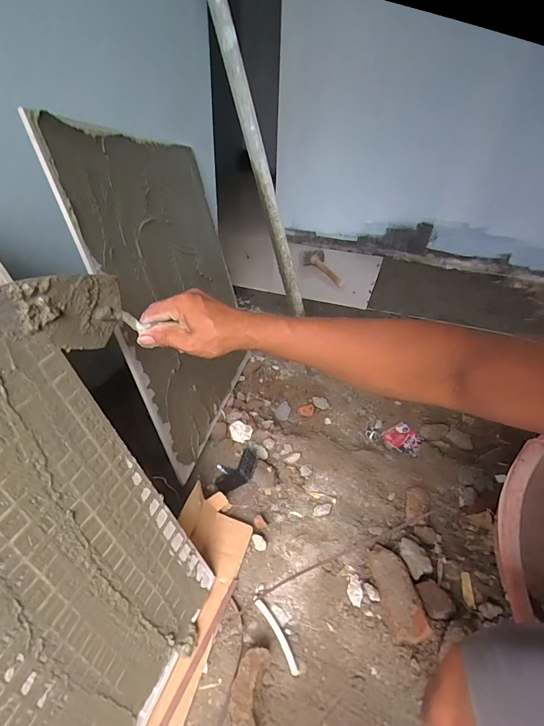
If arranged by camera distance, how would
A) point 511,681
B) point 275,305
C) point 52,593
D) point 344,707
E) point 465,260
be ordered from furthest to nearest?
point 465,260, point 275,305, point 344,707, point 52,593, point 511,681

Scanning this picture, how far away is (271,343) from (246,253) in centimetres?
141.0

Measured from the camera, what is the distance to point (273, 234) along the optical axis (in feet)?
3.129

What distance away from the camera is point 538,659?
0.213 m

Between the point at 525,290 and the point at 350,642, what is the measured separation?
1.753 m

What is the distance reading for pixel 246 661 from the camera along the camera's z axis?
49.0 cm

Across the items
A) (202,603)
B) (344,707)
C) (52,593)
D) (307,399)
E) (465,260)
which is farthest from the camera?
(465,260)

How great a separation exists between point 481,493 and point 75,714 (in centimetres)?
72.8

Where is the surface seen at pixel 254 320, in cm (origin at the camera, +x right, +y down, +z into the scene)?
(-2.0, -4.7, 41.9)

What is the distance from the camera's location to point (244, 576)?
1.990 ft

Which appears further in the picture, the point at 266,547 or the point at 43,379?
the point at 266,547

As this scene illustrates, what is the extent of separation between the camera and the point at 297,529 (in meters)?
0.680

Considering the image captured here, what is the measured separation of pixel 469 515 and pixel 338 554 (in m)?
0.272

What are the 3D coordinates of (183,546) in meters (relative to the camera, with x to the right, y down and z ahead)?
(-0.128, 0.262, 0.540)

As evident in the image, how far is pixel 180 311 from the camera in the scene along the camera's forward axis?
1.363 feet

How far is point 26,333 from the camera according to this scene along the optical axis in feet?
1.253

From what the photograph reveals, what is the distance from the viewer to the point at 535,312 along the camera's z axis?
61.57 inches

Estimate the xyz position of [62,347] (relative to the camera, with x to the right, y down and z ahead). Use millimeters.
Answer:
(-232, -17, 417)

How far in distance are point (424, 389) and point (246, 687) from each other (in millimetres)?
427

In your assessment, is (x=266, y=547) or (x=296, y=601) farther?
(x=266, y=547)

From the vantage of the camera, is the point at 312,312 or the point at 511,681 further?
the point at 312,312

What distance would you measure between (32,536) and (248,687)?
1.067 feet

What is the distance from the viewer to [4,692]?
0.336 meters
